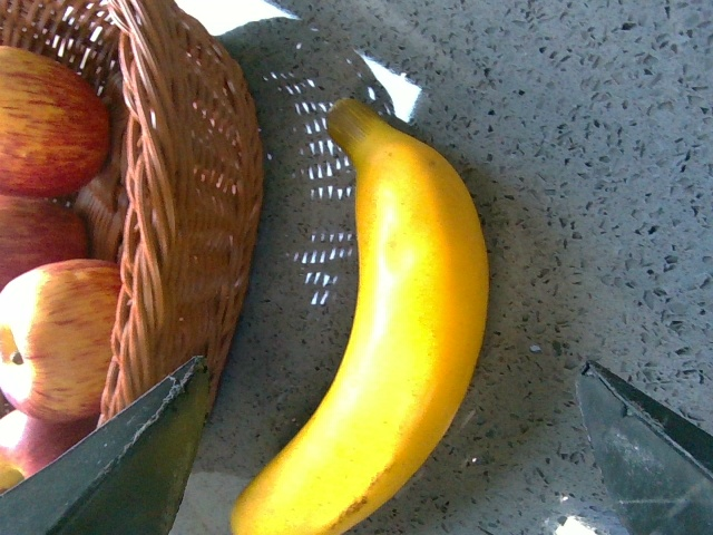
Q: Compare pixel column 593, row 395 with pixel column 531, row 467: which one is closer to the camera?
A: pixel column 593, row 395
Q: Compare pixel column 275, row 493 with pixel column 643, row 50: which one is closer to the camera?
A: pixel column 643, row 50
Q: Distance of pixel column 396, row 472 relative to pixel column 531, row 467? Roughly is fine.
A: approx. 46 mm
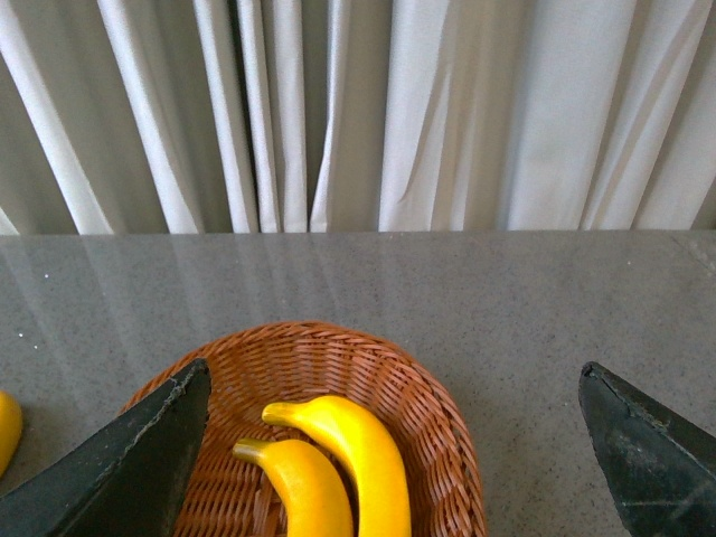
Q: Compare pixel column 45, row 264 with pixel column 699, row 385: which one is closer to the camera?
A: pixel column 699, row 385
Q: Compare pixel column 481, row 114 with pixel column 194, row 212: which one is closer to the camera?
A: pixel column 481, row 114
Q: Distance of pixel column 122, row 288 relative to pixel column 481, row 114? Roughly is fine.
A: approx. 492 mm
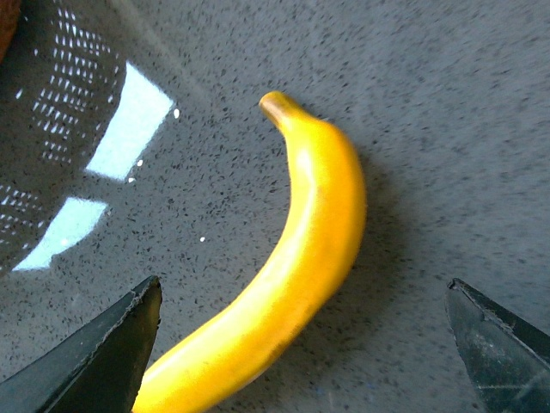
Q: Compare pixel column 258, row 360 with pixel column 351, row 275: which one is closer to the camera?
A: pixel column 258, row 360
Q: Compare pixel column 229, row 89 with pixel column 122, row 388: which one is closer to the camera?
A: pixel column 122, row 388
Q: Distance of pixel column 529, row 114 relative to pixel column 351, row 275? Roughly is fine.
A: approx. 122 mm
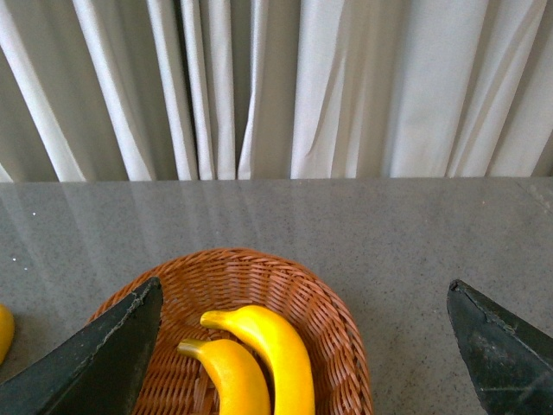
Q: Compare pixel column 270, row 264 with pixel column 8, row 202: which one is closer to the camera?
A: pixel column 270, row 264
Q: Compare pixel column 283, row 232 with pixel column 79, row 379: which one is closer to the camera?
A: pixel column 79, row 379
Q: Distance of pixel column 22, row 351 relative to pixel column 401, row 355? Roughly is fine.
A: approx. 384 mm
